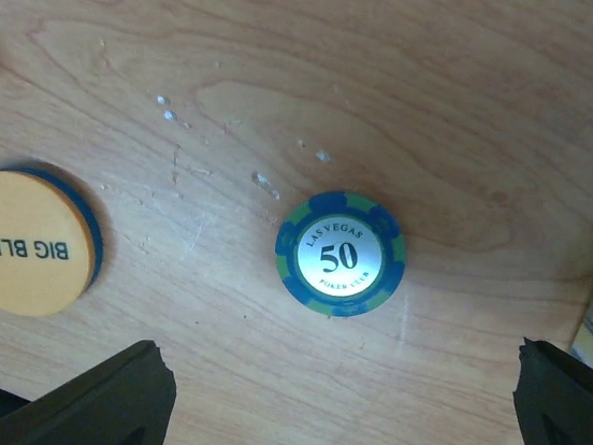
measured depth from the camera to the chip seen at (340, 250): 5.0 inches
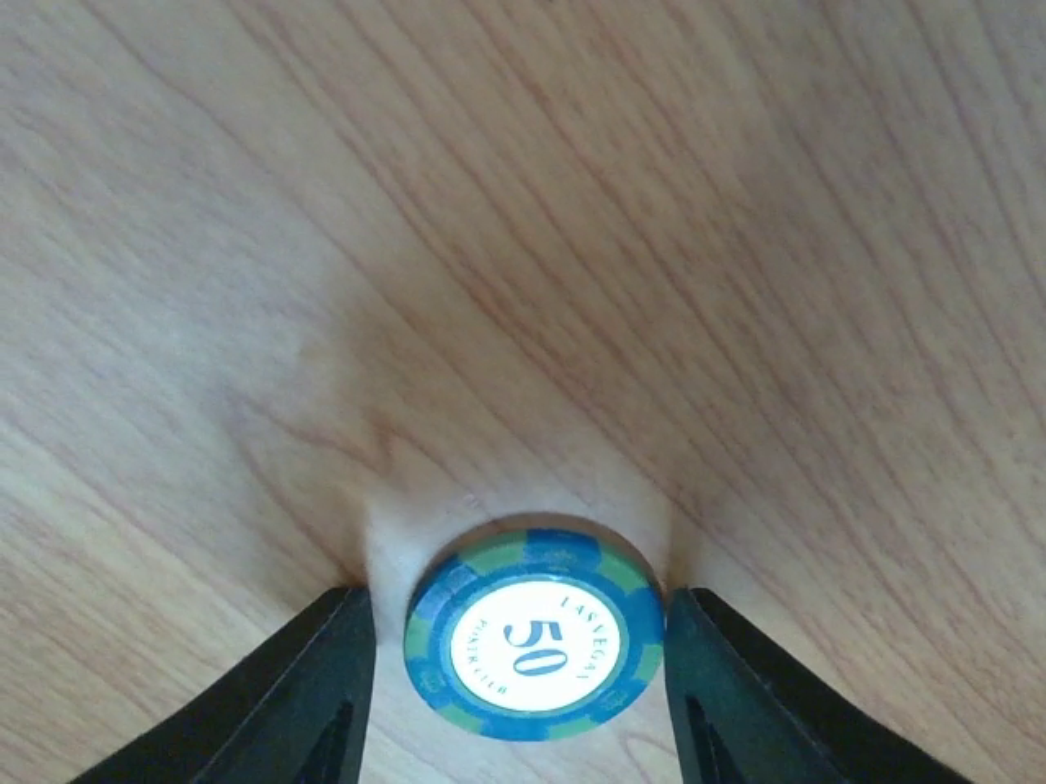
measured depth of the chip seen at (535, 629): 3.7 inches
